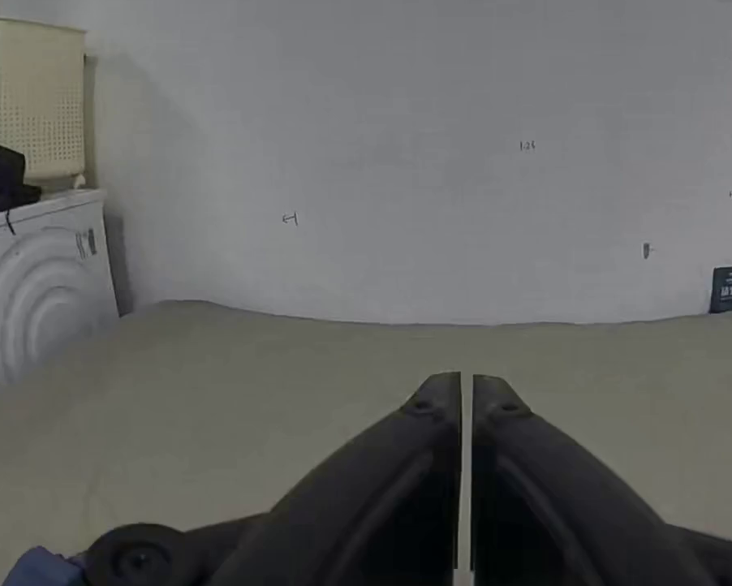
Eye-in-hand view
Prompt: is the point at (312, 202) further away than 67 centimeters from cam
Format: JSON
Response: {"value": true}

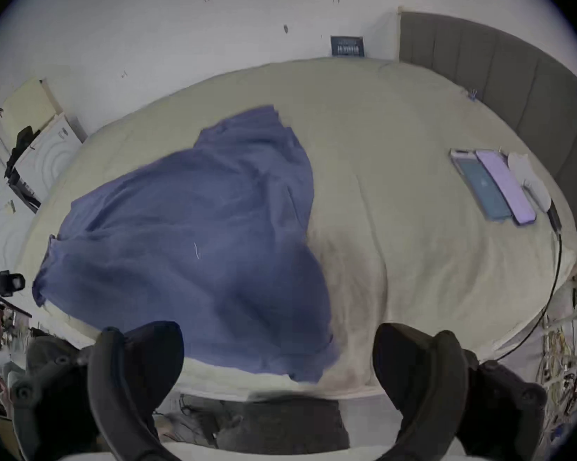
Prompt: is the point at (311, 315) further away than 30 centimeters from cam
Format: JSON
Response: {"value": false}

